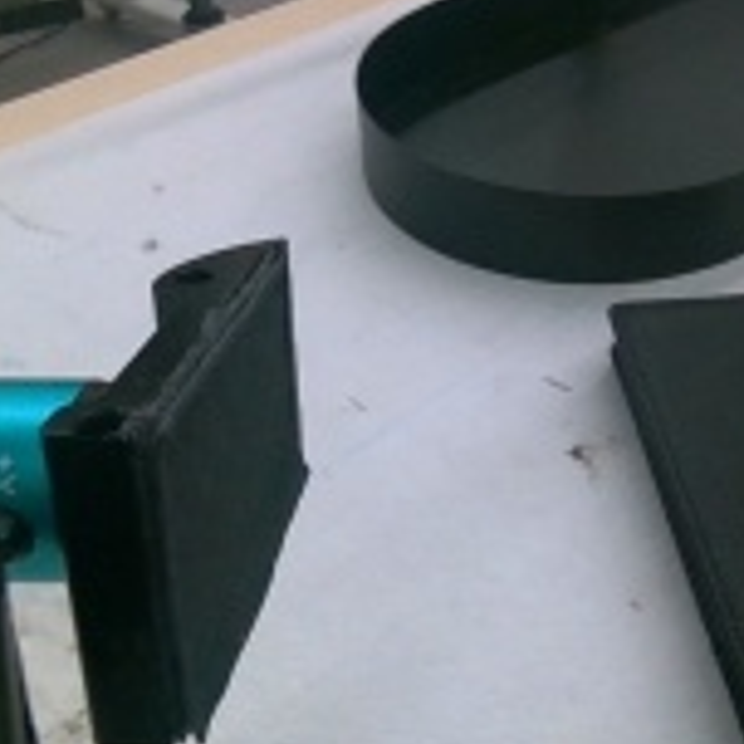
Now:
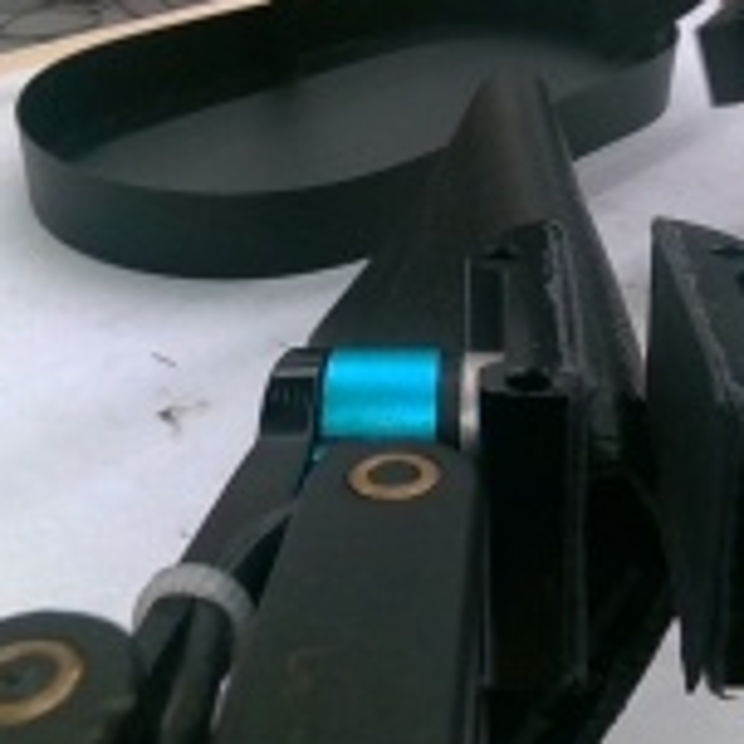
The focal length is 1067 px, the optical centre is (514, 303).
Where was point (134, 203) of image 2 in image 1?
[505, 205]
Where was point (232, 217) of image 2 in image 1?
[610, 221]
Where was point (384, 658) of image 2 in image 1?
on the gripper
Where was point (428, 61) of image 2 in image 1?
[736, 5]
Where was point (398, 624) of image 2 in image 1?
on the gripper
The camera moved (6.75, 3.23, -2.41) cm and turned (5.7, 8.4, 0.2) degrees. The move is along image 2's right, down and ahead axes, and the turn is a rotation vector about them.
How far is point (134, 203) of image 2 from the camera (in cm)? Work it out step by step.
Same point in image 1: (505, 205)
Lens distortion: small
Without the rotation = (505, 205) rotated by (-5.7, -8.4, -0.2) degrees = (347, 311)
Parallax in x = 347 - 134 = 213 px
Pixels from centre = 347 - 514 = -167 px
Depth = (focal length * move right - pixels from centre * move ahead) / parallax = (1067 * 6.75 - (-167) * (-2.41)) / 213 = (7202.25 - 402.47) / 213 = 6799.78 / 213 = 31.9 cm
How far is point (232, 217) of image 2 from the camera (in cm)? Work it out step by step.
Same point in image 1: (610, 221)
Lens distortion: small
Without the rotation = (610, 221) rotated by (-5.7, -8.4, -0.2) degrees = (453, 328)
Parallax in x = 453 - 232 = 221 px
Pixels from centre = 453 - 514 = -61 px
Depth = (focal length * move right - pixels from centre * move ahead) / parallax = (1067 * 6.75 - (-61) * (-2.41)) / 221 = (7202.25 - 147.01) / 221 = 7055.24 / 221 = 31.9 cm
